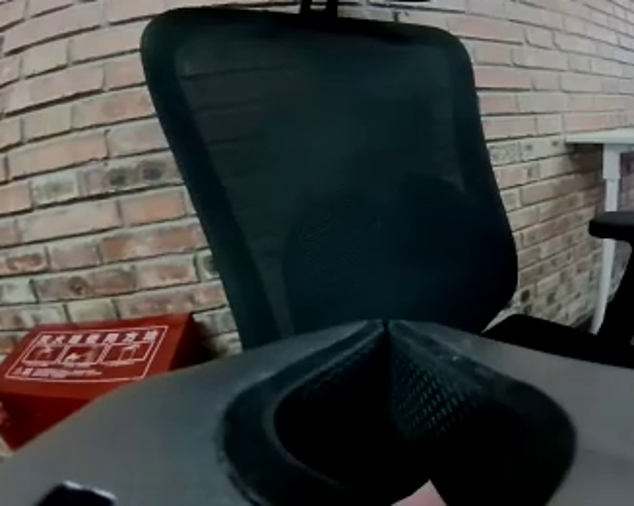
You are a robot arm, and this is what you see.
> What's the straight distance from the spot at [268, 218] over to the spot at [570, 109]?
a: 4.579 m b: 9.964 m c: 2.104 m d: 0.967 m
d: 0.967 m
> If you measured straight from the spot at [396, 2] to the spot at [159, 78] with a ruler, what would you get?
a: 0.283 m b: 0.545 m
b: 0.545 m
> At what distance from the camera does the spot at [268, 218] appear?
a: 0.385 m b: 0.545 m c: 0.272 m d: 0.772 m
a: 0.385 m
> distance from camera to the spot at [332, 74]?
a: 0.902 m b: 0.413 m c: 0.189 m
b: 0.413 m
> distance camera the spot at [586, 156]
a: 0.405 m b: 0.672 m
b: 0.672 m
